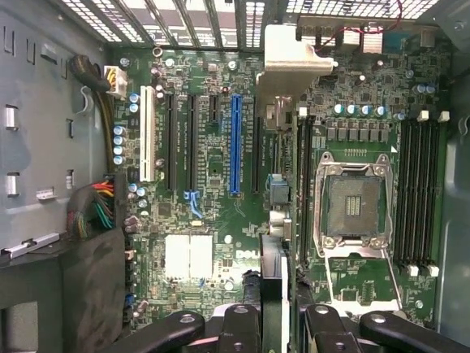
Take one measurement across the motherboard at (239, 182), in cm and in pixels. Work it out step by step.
Physical span ~ 30.3 cm
Endpoints: (130, 184), (442, 179)
Span in the image = sqrt((442 - 130)**2 + (184 - 179)**2) = 312 px
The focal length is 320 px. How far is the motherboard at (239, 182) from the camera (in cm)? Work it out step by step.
Distance = focal length * physical span / span in the image = 320 * 30.3 / 312 = 31.1 cm
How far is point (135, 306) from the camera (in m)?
0.31
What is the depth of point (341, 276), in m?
0.32
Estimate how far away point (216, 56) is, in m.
0.30
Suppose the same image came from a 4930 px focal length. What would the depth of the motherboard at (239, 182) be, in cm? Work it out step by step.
Distance = focal length * physical span / span in the image = 4930 * 30.3 / 312 = 478.8 cm
